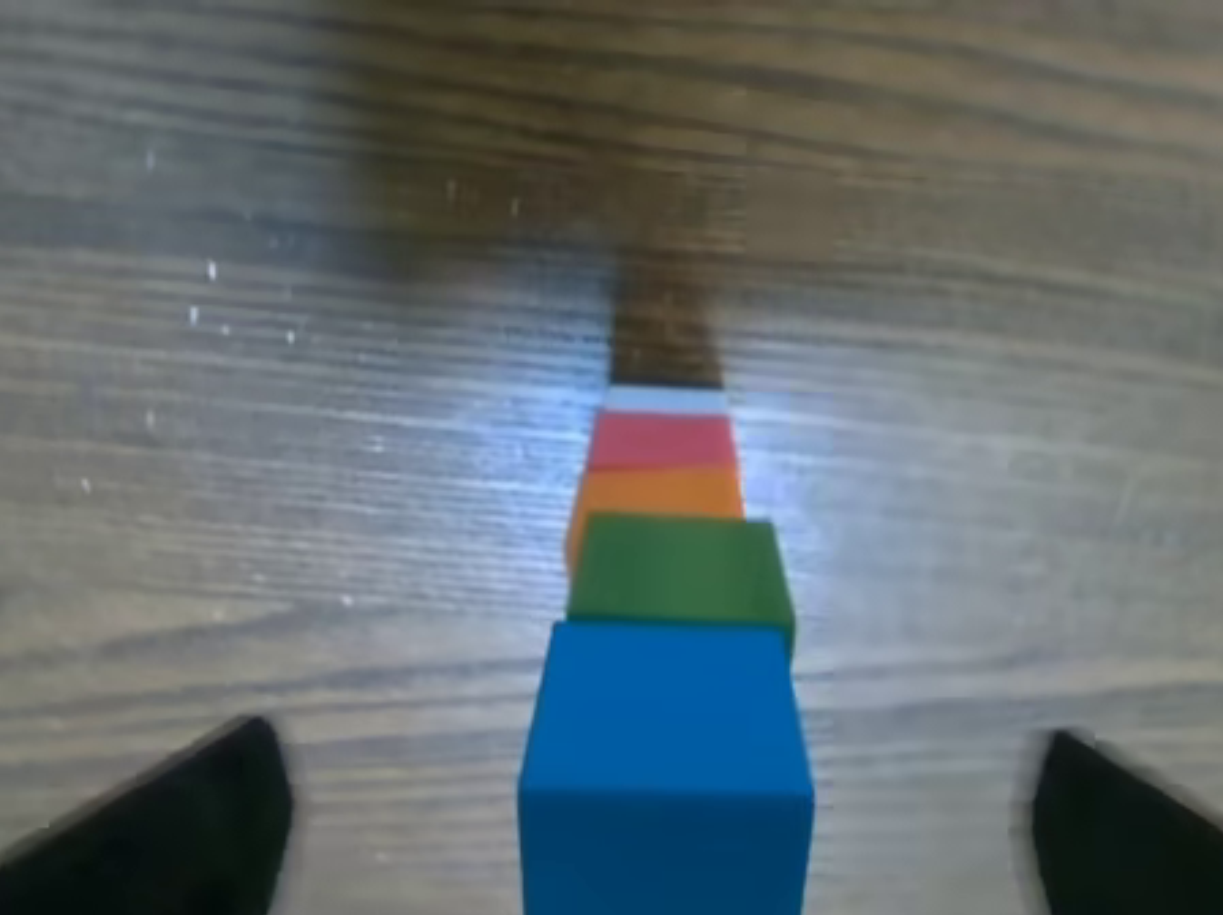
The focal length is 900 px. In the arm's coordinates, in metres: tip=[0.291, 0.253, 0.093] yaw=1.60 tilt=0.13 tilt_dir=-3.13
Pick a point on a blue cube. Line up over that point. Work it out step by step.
Blue cube: at (668, 799)
Where the gripper would land: (658, 772)
Offset right in the image ≈ 0.001 m
Offset up in the image ≈ 0.009 m (as if seen from straight overhead; perspective puts the point's pixel below the landing spot)
Image right, in the arm's axes = (cos(yaw), sin(yaw)) = (cos(1.60), sin(1.60)) = (-0.029, 1.000)
Image up, in the arm's axes = (-sin(yaw), cos(yaw)) = (-1.000, -0.029)
Move = offset right × image right + offset up × image up = 0.001 × (-0.029, 1.000) + 0.009 × (-1.000, -0.029) = (-0.009, 0.001) m
Goal = tip + move = (0.291, 0.253) + (-0.009, 0.001) = (0.282, 0.254) m
Length of the move = √((-0.009)² + 0.001²) = 0.009 m
Lined up already (within 0.02 m)? 0.009 < 0.02, so yes
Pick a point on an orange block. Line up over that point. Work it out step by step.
Orange block: at (698, 491)
Where the gripper would land: (658, 772)
Offset right in the image ≈ 0.005 m
Offset up in the image ≈ 0.015 m
Image right, in the arm's axes = (cos(yaw), sin(yaw)) = (cos(1.60), sin(1.60)) = (-0.029, 1.000)
Image up, in the arm's axes = (-sin(yaw), cos(yaw)) = (-1.000, -0.029)
Move = offset right × image right + offset up × image up = 0.005 × (-0.029, 1.000) + 0.015 × (-1.000, -0.029) = (-0.015, 0.005) m
Goal = tip + move = (0.291, 0.253) + (-0.015, 0.005) = (0.276, 0.258) m
Length of the move = √((-0.015)² + 0.005²) = 0.016 m
Lined up already (within 0.02 m)? 0.016 < 0.02, so yes
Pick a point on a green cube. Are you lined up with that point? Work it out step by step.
Green cube: at (668, 570)
Where the gripper would land: (658, 772)
Offset right in the image ≈ 0.000 m
Offset up in the image ≈ 0.014 m
Image right, in the arm's axes = (cos(yaw), sin(yaw)) = (cos(1.60), sin(1.60)) = (-0.029, 1.000)
Image up, in the arm's axes = (-sin(yaw), cos(yaw)) = (-1.000, -0.029)
Move = offset right × image right + offset up × image up = 0.000 × (-0.029, 1.000) + 0.014 × (-1.000, -0.029) = (-0.014, 0.000) m
Goal = tip + move = (0.291, 0.253) + (-0.014, 0.000) = (0.277, 0.253) m
Length of the move = √((-0.014)² + 0.000²) = 0.014 m
Lined up (within 0.02 m)? 0.014 < 0.02, so yes
